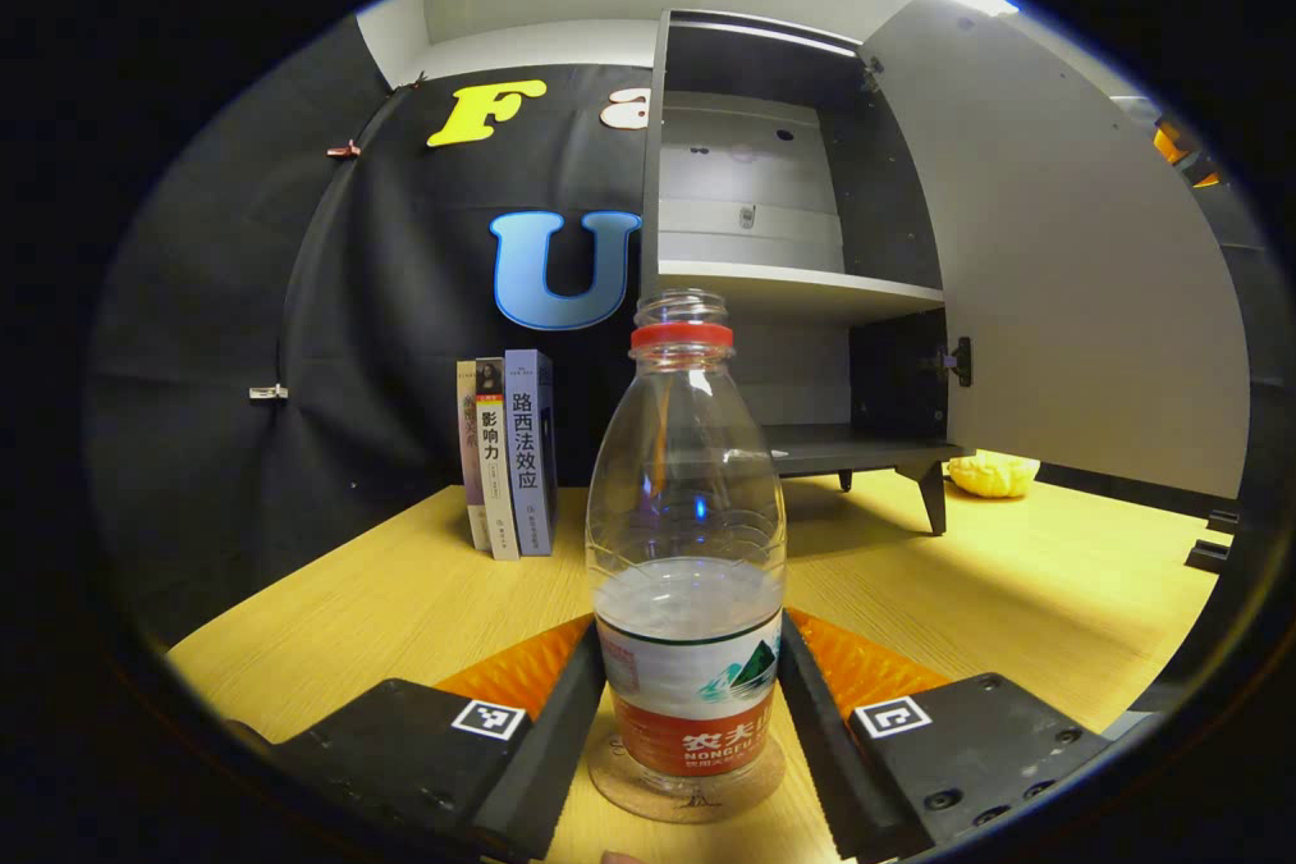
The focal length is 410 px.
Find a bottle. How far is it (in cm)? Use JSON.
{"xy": [687, 521], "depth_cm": 9.9}
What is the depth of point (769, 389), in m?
0.656
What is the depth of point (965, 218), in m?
0.334
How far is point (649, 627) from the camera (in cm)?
9.4
